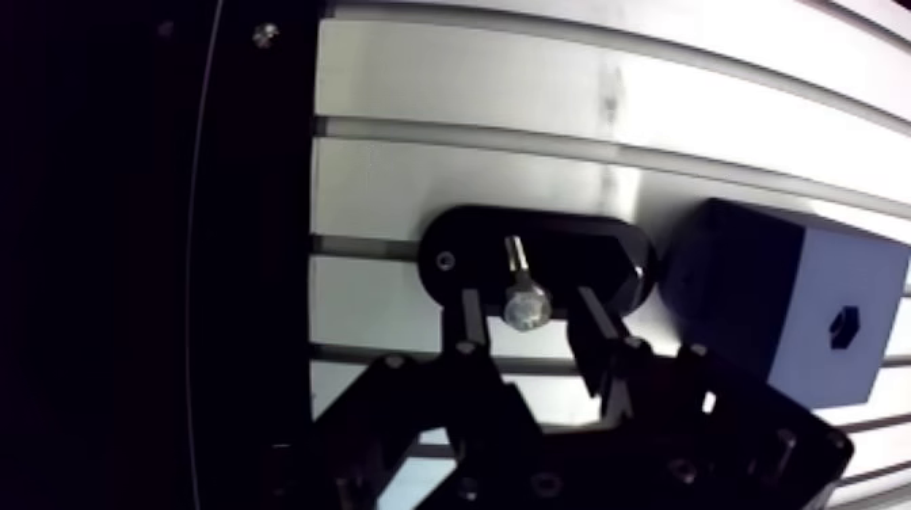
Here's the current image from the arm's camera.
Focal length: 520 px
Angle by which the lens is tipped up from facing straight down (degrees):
14
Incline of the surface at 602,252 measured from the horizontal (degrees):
19
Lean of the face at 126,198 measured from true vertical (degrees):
90
